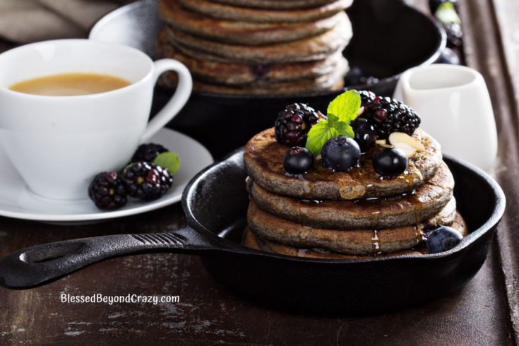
If I'm looking through this camera, how far away is the sliced almond at 405,140? [centimetres]
Answer: 49.8 centimeters
If I'm looking through this camera, how far away is the blackberry at 390,116? [centimetres]
Answer: 49.9 centimeters
If I'm looking through this camera, how far away is the blueberry at 340,153? [centimetres]
Answer: 47.6 centimeters
